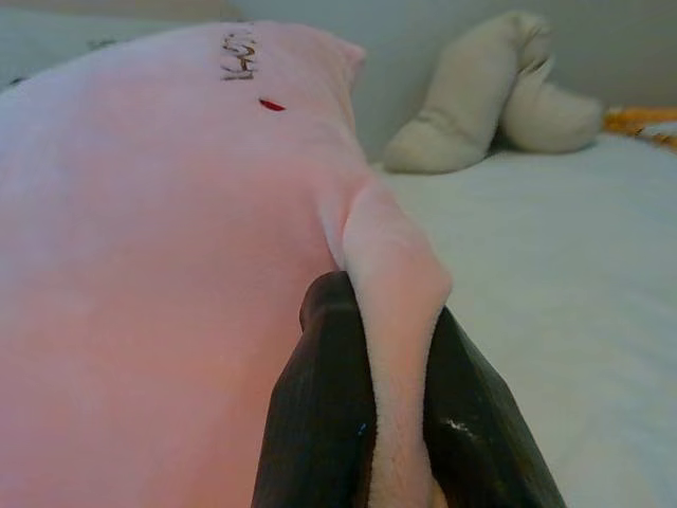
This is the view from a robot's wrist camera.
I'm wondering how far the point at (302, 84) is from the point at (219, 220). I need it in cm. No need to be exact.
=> 8 cm.
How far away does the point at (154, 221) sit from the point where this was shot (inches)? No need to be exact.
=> 5 in.
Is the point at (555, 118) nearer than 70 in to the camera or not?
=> Yes.
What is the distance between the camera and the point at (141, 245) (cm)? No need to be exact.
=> 11 cm.
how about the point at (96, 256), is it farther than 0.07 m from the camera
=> Yes.
